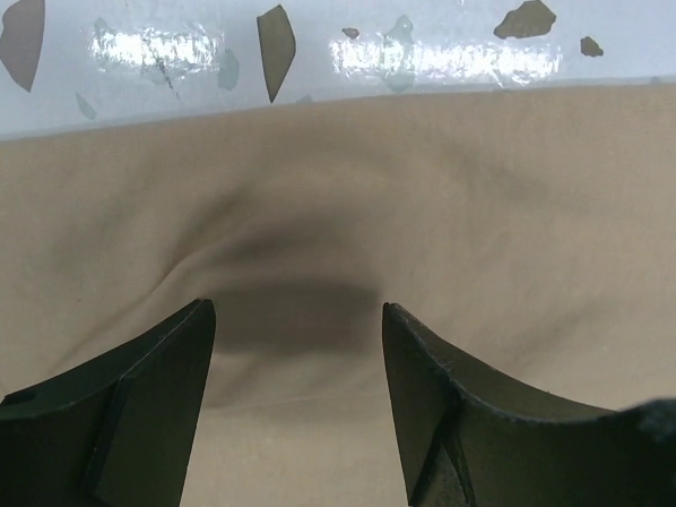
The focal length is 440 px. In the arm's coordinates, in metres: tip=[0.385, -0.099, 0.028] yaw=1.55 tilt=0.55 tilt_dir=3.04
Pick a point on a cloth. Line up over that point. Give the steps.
Cloth: at (511, 215)
Spot straight below the gripper: (296, 295)
Offset right in the image ~ 0.076 m
Offset up in the image ~ 0.031 m
Image right, in the arm's axes = (cos(yaw), sin(yaw)) = (cos(1.55), sin(1.55)) = (0.021, 1.000)
Image up, in the arm's axes = (-sin(yaw), cos(yaw)) = (-1.000, 0.021)
Move = offset right * image right + offset up * image up = 0.076 * (0.021, 1.000) + 0.031 * (-1.000, 0.021) = (-0.029, 0.077) m
New position = tip + move = (0.385, -0.099) + (-0.029, 0.077) = (0.356, -0.022) m
Distance to move = sqrt((-0.029)**2 + 0.077**2) = 0.082 m
Lined up already (within 0.02 m)? 0.082 >= 0.02, so no
